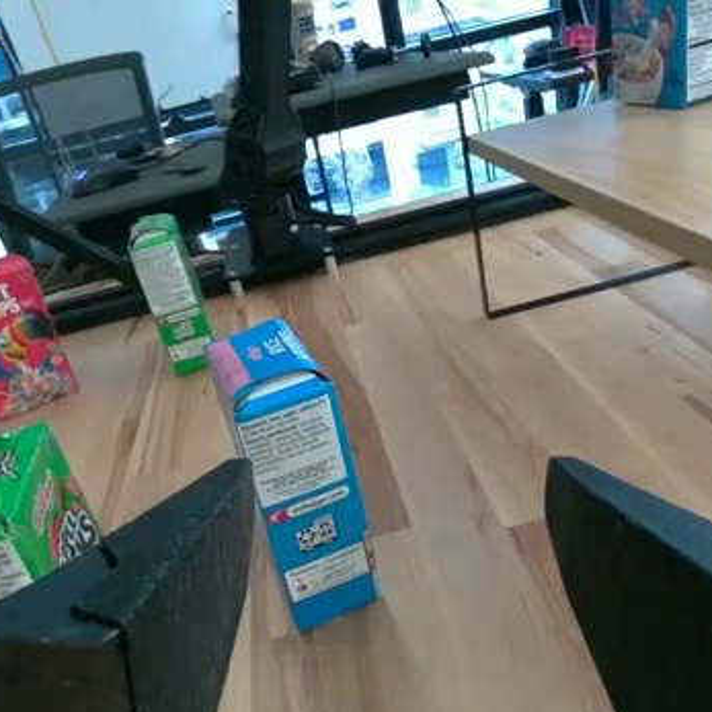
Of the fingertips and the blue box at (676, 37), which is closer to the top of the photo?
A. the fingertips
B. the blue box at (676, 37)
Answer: B.
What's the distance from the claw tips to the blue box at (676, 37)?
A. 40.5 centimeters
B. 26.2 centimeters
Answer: A.
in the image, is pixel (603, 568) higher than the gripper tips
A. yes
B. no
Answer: B.
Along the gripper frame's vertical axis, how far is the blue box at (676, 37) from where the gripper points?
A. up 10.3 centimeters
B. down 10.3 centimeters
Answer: A.
